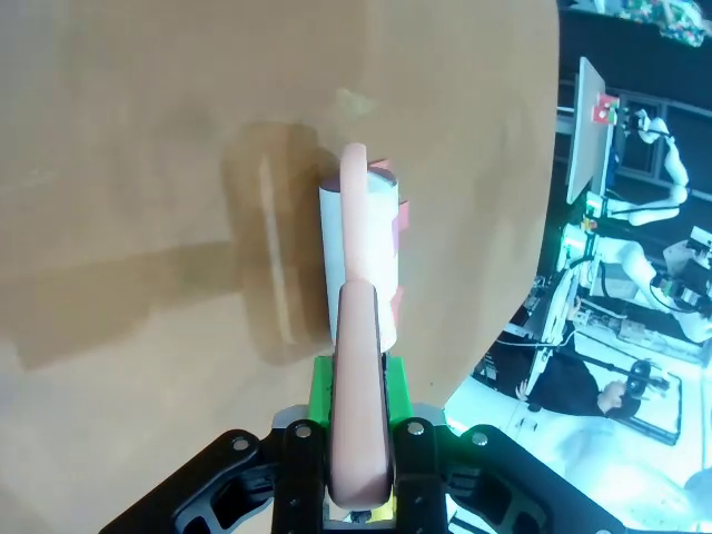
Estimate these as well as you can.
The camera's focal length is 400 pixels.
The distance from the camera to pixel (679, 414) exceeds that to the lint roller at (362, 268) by 2512 mm.
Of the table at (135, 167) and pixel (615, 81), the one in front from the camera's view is the table at (135, 167).
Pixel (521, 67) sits 437 mm from the camera.
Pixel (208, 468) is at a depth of 93 mm.
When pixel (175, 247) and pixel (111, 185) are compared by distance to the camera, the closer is pixel (111, 185).
